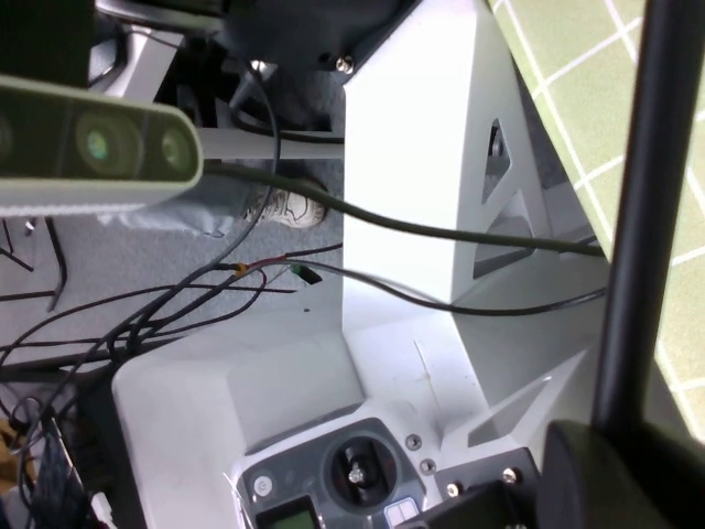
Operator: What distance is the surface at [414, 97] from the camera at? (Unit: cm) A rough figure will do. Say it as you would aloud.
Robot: Forty-four centimetres.
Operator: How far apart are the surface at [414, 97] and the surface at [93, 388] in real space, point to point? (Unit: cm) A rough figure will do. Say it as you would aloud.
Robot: Forty centimetres.
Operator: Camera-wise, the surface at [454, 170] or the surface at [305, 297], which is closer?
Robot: The surface at [454, 170].
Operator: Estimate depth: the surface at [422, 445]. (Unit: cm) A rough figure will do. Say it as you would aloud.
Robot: Forty-nine centimetres.
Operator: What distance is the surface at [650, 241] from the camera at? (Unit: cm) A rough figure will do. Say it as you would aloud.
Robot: Ten centimetres.
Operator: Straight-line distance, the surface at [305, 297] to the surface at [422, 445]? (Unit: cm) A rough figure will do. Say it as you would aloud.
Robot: Twenty-seven centimetres.
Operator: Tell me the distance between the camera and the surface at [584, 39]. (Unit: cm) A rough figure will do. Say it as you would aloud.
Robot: Thirty-one centimetres.
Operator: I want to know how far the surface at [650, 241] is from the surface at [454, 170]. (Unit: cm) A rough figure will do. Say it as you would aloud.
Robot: Thirty-five centimetres.
